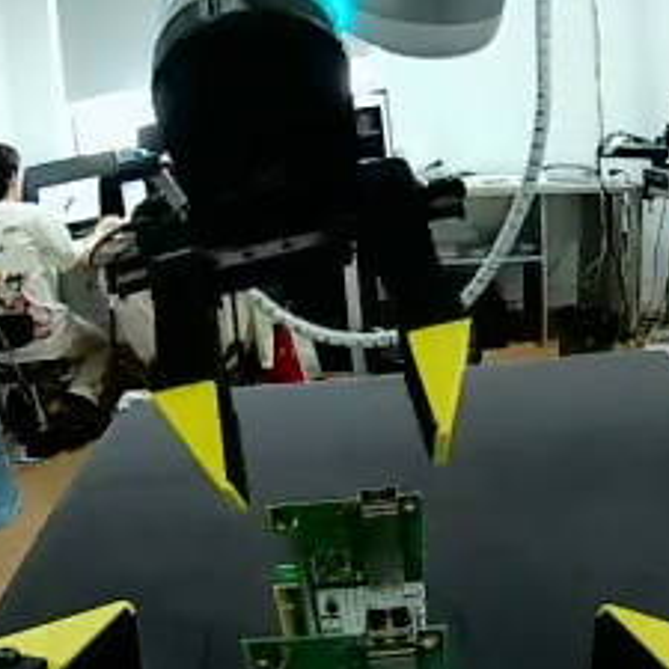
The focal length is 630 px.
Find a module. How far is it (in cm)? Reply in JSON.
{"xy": [355, 572], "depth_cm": 26.5}
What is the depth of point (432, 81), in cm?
272.6
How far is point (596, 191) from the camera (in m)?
2.48
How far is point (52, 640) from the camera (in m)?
0.08
